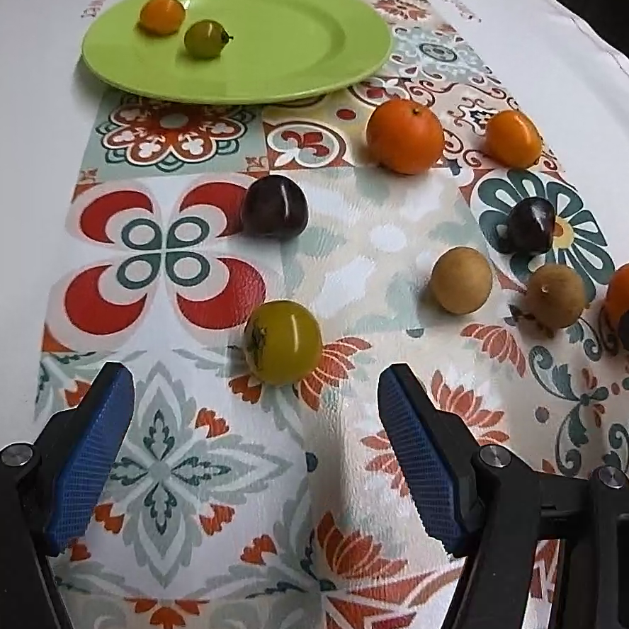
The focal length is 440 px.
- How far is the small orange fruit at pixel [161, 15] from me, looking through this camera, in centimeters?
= 27.6
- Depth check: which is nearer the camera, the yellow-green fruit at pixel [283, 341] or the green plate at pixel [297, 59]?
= yellow-green fruit
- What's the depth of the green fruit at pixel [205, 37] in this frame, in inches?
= 10.0
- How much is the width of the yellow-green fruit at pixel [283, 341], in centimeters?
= 2.7
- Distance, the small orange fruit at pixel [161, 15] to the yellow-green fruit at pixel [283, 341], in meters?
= 0.257
